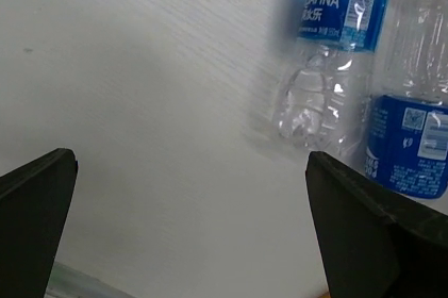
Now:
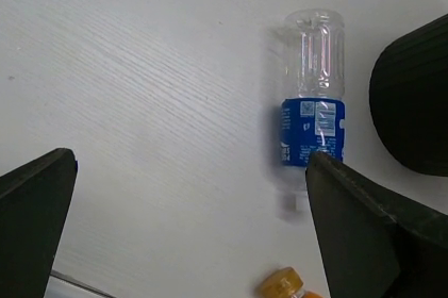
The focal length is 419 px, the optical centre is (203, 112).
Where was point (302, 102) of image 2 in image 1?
[408, 109]
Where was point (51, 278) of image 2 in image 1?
[79, 277]
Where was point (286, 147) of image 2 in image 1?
[374, 159]
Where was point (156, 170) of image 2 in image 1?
[204, 170]
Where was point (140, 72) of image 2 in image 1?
[193, 46]
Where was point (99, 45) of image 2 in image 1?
[141, 7]
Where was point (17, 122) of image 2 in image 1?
[38, 107]
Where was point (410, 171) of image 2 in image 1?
out of view
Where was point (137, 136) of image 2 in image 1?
[184, 128]
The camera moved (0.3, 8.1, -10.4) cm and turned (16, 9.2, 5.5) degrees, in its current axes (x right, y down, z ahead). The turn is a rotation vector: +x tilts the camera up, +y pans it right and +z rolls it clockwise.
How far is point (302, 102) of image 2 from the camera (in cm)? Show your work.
In image 1: (408, 109)
Lens distortion: small
Corrected for the turn = (408, 109) rotated by (-16, -9.2, -5.5) degrees = (339, 209)
Disparity in y = 209 - 102 = 107 px
Pixels from centre = 209 - 112 = 97 px
Depth = (focal length * move down - pixels from centre * move ahead) / disparity = (419 * 8.1 - 97 * (-10.4)) / 107 = (3393.9 - (-1008.8)) / 107 = 4402.7 / 107 = 41.1 cm
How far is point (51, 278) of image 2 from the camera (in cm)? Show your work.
In image 1: (79, 277)
Lens distortion: small
Corrected for the turn = (79, 277) rotated by (-16, -9.2, -5.5) degrees = (-3, 471)
Disparity in y = 471 - 278 = 193 px
Pixels from centre = 471 - 112 = 359 px
Depth = (focal length * move down - pixels from centre * move ahead) / disparity = (419 * 8.1 - 359 * (-10.4)) / 193 = (3393.9 - (-3733.6)) / 193 = 7127.5 / 193 = 36.9 cm
